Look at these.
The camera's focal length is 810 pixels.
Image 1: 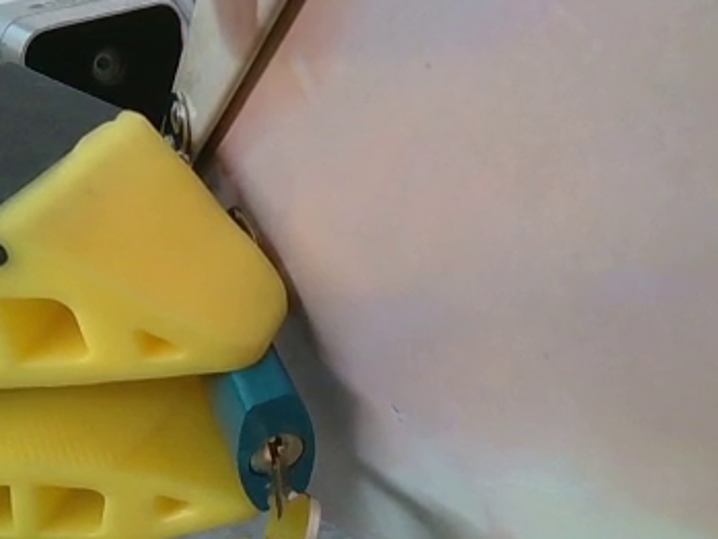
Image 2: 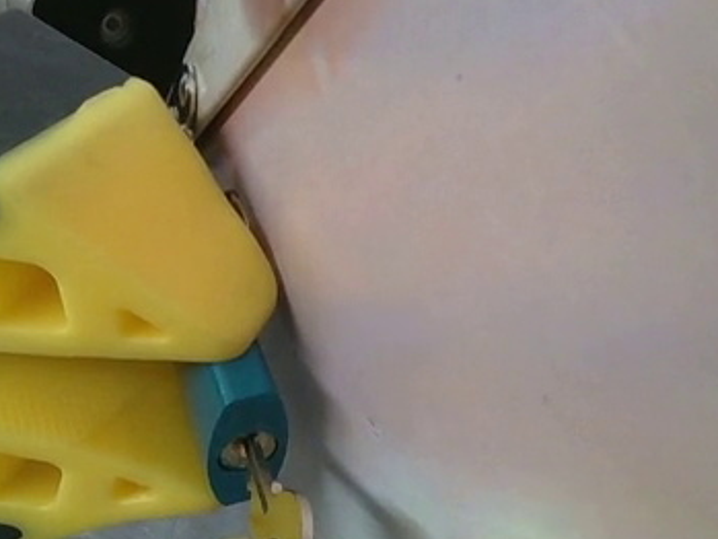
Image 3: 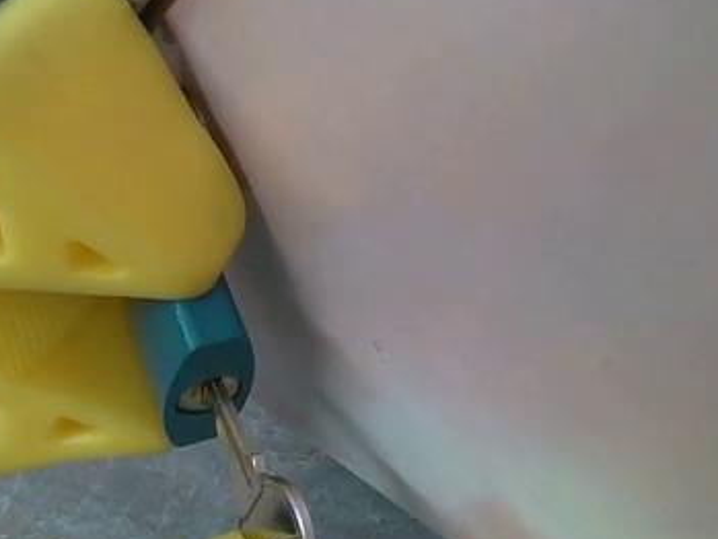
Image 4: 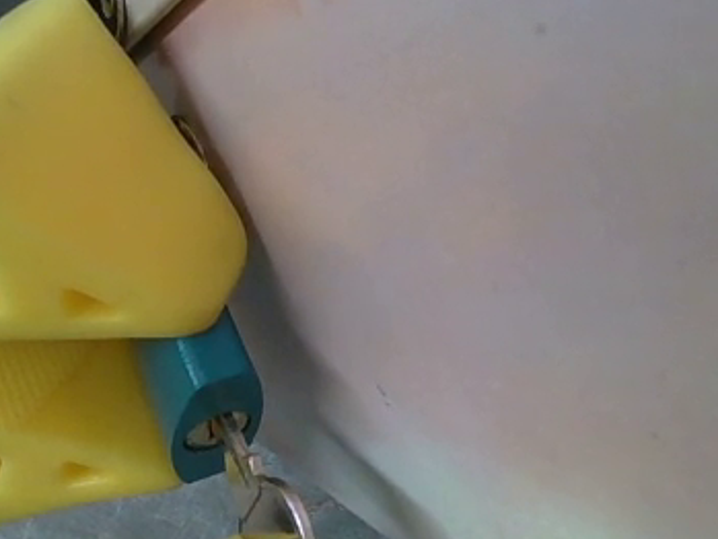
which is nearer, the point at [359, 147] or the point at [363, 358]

Should be the point at [359, 147].

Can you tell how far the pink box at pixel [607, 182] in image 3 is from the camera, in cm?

5.2 centimetres.

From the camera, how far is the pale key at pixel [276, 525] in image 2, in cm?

The pale key at pixel [276, 525] in image 2 sits about 9.0 centimetres away.

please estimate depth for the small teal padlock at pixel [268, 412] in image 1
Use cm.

Looks like 10.3 centimetres.

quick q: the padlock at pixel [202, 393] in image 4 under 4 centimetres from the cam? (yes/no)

No

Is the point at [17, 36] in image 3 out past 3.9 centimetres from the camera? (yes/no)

Yes

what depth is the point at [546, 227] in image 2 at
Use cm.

5.8 centimetres.

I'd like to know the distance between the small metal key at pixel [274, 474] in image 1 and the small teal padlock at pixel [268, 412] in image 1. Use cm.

They're about 0.8 centimetres apart.

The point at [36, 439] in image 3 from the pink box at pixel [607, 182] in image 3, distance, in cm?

It's about 8.1 centimetres.

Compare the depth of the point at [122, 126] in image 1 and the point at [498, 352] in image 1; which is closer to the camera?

The point at [498, 352] in image 1 sits closer.

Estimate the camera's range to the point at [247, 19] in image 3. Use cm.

Approximately 8.2 centimetres.

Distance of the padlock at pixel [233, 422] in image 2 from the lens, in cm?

It's 10.1 centimetres away.

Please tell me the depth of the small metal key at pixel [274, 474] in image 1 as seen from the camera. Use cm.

I'd estimate 10.3 centimetres.

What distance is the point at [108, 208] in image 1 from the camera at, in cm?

It's roughly 10.2 centimetres from the lens.

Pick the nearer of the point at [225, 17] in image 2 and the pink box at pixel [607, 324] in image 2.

The pink box at pixel [607, 324] in image 2 is nearer the lens.

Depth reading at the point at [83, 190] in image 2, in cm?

Roughly 9.4 centimetres from the viewpoint.

